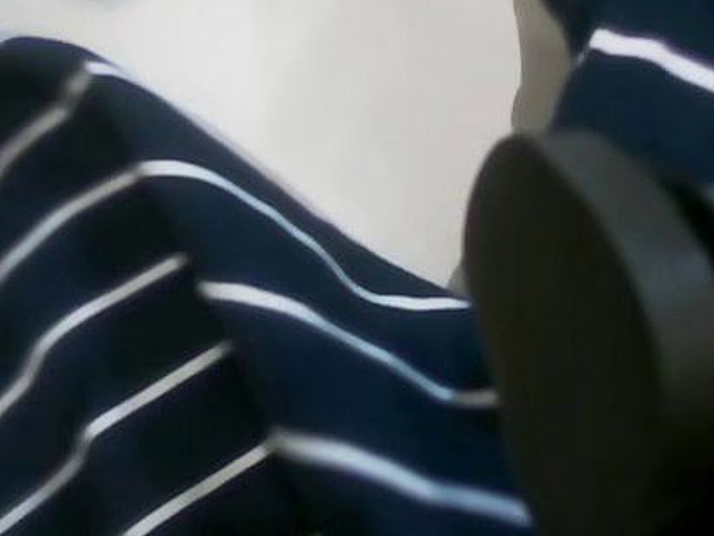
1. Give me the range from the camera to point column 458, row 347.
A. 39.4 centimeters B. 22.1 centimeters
B.
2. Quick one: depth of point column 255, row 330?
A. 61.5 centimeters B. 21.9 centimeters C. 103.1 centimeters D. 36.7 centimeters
B.
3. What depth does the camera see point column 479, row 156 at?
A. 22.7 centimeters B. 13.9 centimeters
A.
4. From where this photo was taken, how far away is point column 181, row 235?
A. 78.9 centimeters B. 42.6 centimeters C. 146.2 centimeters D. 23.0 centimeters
D.
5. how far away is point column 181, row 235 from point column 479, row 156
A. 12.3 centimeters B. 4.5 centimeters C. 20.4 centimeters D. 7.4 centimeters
D.
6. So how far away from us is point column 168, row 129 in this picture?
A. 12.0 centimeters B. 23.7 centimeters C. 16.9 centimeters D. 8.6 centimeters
B.
